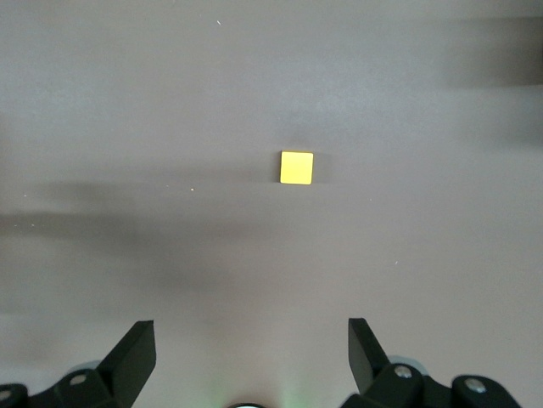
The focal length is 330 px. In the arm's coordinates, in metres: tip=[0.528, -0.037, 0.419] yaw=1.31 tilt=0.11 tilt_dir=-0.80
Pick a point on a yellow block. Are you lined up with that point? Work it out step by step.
Yellow block: at (297, 163)
Spot straight below the gripper: (278, 188)
Gap right in the image ≈ 0.031 m
Gap up in the image ≈ 0.047 m
Image right, in the arm's axes = (cos(yaw), sin(yaw)) = (cos(1.31), sin(1.31)) = (0.258, 0.966)
Image up, in the arm's axes = (-sin(yaw), cos(yaw)) = (-0.966, 0.258)
Move = gap right × image right + gap up × image up = 0.031 × (0.258, 0.966) + 0.047 × (-0.966, 0.258) = (-0.037, 0.042) m
New position = tip + move = (0.528, -0.037) + (-0.037, 0.042) = (0.491, 0.005) m
Distance to move = √((-0.037)² + 0.042²) = 0.056 m
Lined up (within 0.02 m)? 0.056 ≥ 0.02, so no
